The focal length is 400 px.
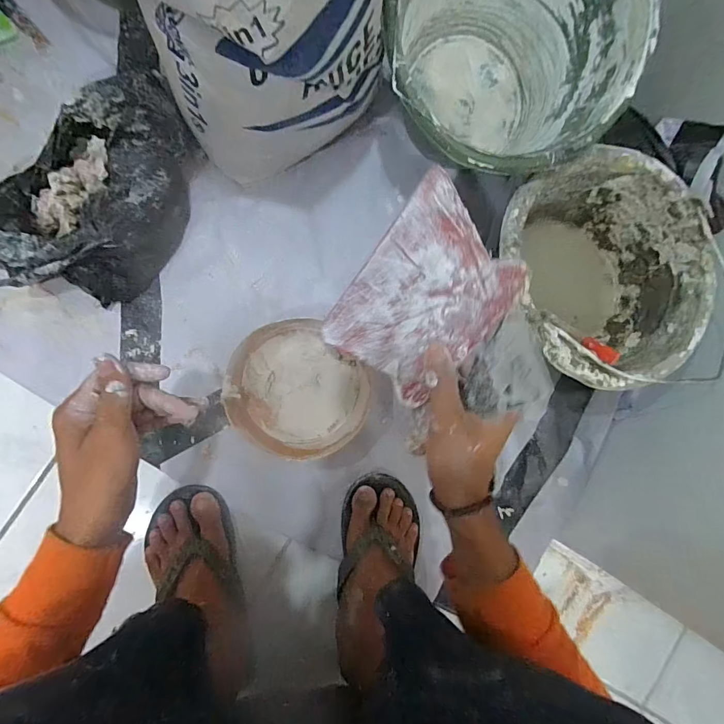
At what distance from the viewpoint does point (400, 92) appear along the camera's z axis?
351 mm

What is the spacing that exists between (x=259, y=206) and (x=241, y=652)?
1.800ft

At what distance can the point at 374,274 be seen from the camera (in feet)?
1.11

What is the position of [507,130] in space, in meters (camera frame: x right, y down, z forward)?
(0.190, -0.301, 0.518)

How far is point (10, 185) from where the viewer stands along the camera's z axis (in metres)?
0.44

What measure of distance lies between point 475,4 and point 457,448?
0.51m

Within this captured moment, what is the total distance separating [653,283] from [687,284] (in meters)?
0.04

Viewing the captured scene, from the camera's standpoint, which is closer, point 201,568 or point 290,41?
point 290,41

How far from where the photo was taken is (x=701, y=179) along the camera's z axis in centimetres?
48.5

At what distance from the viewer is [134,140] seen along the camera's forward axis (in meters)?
0.44

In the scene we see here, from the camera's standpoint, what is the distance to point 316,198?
51.6 centimetres

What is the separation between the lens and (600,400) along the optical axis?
518 mm

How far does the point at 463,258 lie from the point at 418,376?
0.10 m

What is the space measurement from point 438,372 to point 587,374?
0.21m

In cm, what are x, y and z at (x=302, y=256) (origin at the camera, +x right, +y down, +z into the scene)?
(-7.9, -13.8, 52.4)

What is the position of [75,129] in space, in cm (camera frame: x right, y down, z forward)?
(-32.4, -26.3, 44.9)

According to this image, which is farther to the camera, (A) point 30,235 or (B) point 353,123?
(B) point 353,123

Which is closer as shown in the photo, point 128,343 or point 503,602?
point 503,602

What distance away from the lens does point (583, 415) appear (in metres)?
0.53

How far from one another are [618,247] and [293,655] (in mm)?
667

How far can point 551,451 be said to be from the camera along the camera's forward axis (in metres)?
0.54

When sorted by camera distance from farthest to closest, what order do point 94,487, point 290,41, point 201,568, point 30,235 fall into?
1. point 201,568
2. point 30,235
3. point 94,487
4. point 290,41

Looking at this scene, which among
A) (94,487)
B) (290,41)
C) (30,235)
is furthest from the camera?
(30,235)
